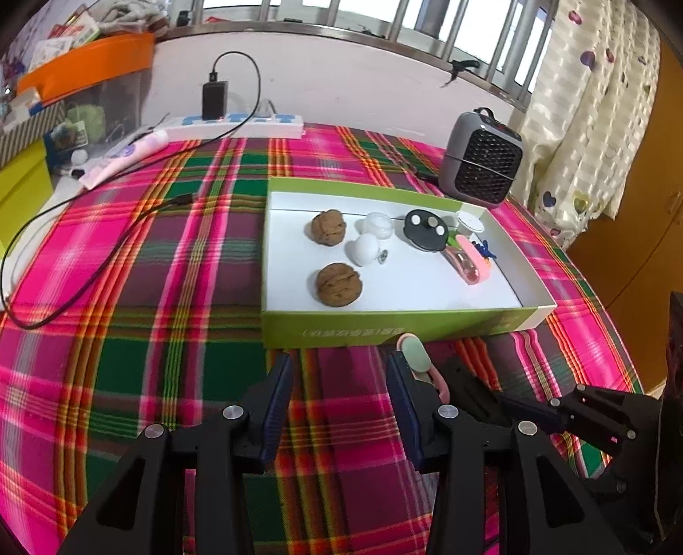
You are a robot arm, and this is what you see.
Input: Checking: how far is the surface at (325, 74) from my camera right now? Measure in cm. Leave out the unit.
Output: 45.7
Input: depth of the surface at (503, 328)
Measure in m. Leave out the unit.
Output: 0.188
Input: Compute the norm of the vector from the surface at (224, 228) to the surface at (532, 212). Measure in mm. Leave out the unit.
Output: 848
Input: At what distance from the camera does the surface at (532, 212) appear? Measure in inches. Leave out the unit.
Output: 26.8
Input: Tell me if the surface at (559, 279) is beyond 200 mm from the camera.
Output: Yes
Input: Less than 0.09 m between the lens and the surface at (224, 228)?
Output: No
